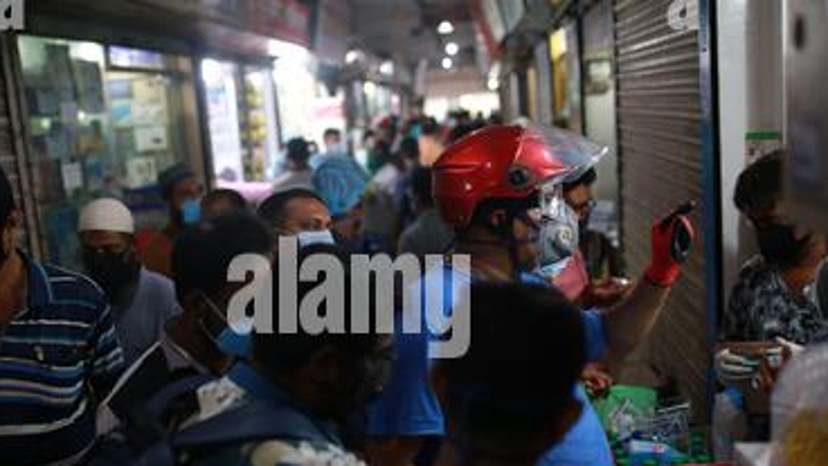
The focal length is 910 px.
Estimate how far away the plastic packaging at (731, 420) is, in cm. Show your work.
Endpoints: (730, 387), (727, 461)
Real size ~ 25.5 cm
Size in pixels = sqrt((730 - 727)**2 + (461 - 387)**2) = 74 px
Distance from the camera = focal length * real size / size in pixels = 910 * 25.5 / 74 = 313.6 cm
